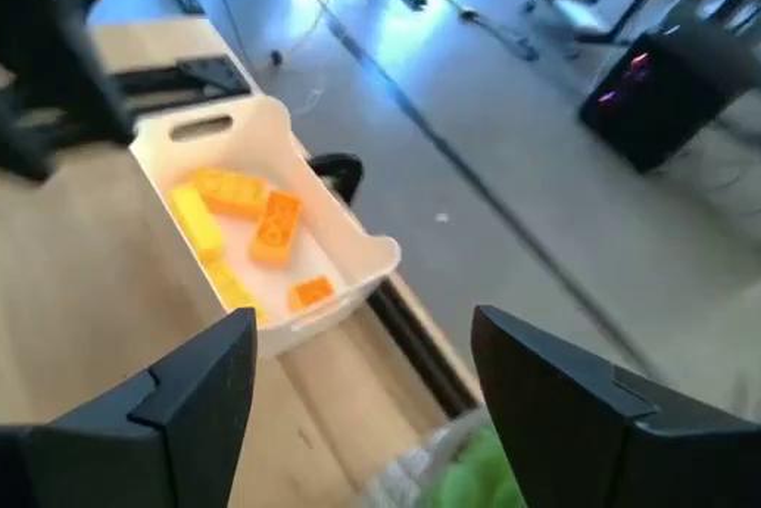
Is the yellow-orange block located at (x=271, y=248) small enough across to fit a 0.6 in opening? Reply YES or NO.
NO.

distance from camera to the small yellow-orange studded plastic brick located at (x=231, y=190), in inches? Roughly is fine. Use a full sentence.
In this image, the depth of the small yellow-orange studded plastic brick located at (x=231, y=190) is roughly 16 in.

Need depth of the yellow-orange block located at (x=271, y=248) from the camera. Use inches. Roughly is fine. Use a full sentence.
From where the picture was taken, the yellow-orange block located at (x=271, y=248) is about 15 in away.

